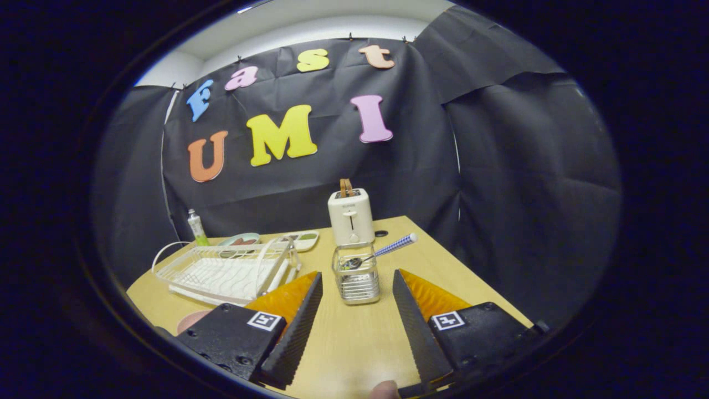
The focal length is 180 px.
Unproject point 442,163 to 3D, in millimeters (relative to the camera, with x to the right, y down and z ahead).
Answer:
(429, -239, 830)

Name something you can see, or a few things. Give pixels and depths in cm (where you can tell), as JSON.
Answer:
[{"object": "spoon", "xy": [383, 250]}, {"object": "white tray", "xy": [303, 239], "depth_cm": 58.9}, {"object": "pinkish plate", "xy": [193, 320]}, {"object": "small clear basket", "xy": [356, 284]}, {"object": "cream toaster", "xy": [350, 217], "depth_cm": 48.0}, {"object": "green bottle", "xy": [197, 227]}]

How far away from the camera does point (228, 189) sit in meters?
0.734

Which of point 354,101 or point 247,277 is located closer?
point 247,277

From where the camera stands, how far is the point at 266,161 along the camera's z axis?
0.755m

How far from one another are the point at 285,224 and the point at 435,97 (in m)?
1.121

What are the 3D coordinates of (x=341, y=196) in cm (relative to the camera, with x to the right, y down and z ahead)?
(-5.6, -2.5, 54.7)

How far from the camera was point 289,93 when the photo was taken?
71.2 cm

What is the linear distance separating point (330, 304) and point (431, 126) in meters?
0.962

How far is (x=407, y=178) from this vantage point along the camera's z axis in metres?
0.842

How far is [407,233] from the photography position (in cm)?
52.7

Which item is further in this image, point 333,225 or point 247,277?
point 333,225

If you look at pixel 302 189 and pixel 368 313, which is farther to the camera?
pixel 302 189

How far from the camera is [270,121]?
0.725 m

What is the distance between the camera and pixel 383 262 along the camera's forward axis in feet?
1.283

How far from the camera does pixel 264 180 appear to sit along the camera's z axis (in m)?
0.762

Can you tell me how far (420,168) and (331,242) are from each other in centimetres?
59.2

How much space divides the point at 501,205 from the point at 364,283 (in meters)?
0.674
